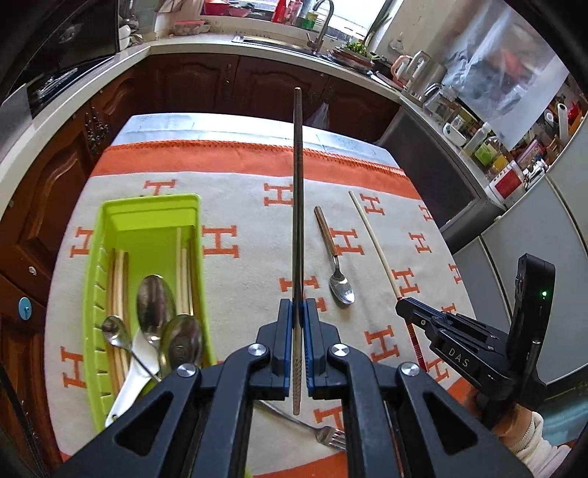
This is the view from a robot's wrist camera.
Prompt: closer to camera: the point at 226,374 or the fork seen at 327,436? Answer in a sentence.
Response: Of the point at 226,374 and the fork seen at 327,436, the one in front from the camera's view is the point at 226,374.

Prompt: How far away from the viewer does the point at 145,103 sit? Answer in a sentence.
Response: From the lens, the point at 145,103 is about 59.8 cm away.

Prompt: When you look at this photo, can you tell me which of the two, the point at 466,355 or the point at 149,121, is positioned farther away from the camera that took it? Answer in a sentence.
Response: In terms of distance to the camera, between the point at 466,355 and the point at 149,121 the larger belongs to the point at 149,121.

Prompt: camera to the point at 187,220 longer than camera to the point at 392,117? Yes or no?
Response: no

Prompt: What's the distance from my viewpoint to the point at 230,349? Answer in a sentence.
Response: The point at 230,349 appears at a camera distance of 19.4 cm.

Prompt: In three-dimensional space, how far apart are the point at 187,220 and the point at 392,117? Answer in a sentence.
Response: The actual distance between the point at 187,220 and the point at 392,117 is close to 108.1 cm.

